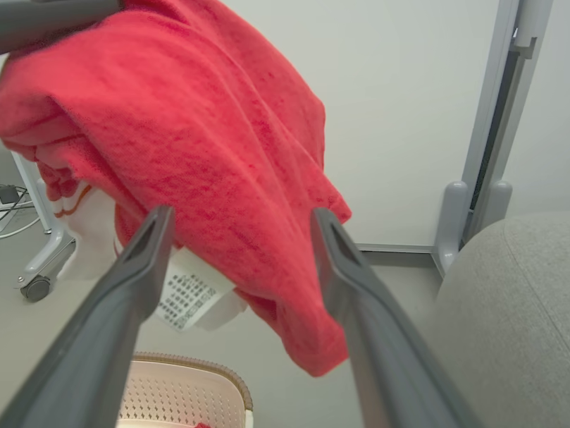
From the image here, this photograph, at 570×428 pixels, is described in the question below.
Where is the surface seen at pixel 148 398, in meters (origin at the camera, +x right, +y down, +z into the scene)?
(-0.216, 0.291, 0.528)

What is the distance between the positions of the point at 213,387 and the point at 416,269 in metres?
0.571

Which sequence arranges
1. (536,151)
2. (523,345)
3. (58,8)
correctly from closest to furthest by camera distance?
(58,8) → (523,345) → (536,151)

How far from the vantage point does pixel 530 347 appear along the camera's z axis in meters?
0.315

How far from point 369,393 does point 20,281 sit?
3.120 feet

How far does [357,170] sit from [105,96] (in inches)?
26.13

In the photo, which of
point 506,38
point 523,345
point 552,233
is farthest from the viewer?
point 506,38

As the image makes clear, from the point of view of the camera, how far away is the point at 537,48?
22.64 inches

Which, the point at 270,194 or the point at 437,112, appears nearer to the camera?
the point at 270,194

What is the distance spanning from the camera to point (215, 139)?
0.368ft

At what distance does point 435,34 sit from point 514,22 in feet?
0.392

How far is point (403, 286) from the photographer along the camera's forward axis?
82.1cm

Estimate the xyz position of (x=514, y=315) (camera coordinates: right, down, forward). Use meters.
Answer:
(0.215, 0.095, 0.346)

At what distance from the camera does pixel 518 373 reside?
31.6 cm

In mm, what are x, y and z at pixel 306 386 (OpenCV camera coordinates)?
(35, 302, 619)

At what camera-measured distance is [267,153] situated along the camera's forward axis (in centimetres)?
13.5

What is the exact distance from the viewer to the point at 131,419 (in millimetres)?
534

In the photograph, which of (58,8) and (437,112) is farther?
(437,112)

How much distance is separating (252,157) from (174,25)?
0.054 metres

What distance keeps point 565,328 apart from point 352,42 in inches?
19.60

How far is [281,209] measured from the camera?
0.428 feet

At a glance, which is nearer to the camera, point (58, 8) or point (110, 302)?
point (110, 302)

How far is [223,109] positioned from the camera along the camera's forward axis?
0.119 m
